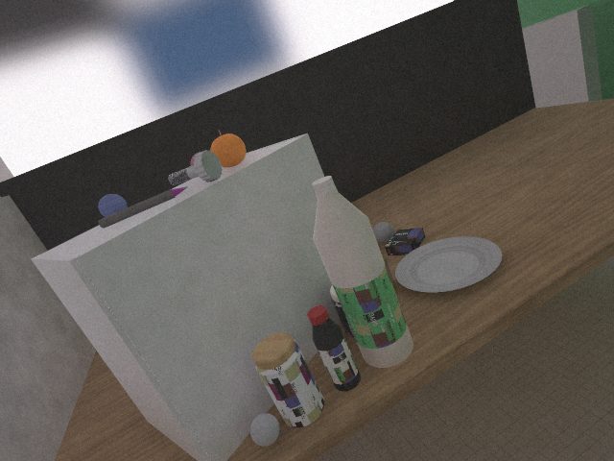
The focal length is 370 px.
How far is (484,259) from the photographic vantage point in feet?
2.403

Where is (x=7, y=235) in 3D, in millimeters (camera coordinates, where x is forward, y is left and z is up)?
(932, 757, -13)

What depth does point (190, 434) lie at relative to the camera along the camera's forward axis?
509 mm

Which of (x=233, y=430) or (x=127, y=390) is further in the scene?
(x=127, y=390)

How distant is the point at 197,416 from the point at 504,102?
1.666 m

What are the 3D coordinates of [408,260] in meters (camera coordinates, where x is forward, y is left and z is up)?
(0.835, -0.229, -0.068)

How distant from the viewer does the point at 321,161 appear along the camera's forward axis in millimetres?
1350

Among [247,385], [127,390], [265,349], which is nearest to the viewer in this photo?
[265,349]

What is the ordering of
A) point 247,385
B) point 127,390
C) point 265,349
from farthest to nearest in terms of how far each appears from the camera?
point 127,390
point 247,385
point 265,349

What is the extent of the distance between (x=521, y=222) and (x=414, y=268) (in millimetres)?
263

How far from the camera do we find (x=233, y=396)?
0.556m

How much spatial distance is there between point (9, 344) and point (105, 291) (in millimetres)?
491

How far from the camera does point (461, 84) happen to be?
1490mm

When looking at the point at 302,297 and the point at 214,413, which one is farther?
the point at 302,297

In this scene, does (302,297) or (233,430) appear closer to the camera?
(233,430)

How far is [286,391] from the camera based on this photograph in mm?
515

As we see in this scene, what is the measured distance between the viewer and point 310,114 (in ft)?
4.270

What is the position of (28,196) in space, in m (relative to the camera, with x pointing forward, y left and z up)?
(1.065, 0.804, 0.098)

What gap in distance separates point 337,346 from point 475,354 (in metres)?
0.989

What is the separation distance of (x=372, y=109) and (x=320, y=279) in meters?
0.895

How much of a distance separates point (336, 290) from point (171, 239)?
0.823 feet

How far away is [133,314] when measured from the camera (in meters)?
0.459

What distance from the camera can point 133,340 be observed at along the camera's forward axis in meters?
0.458
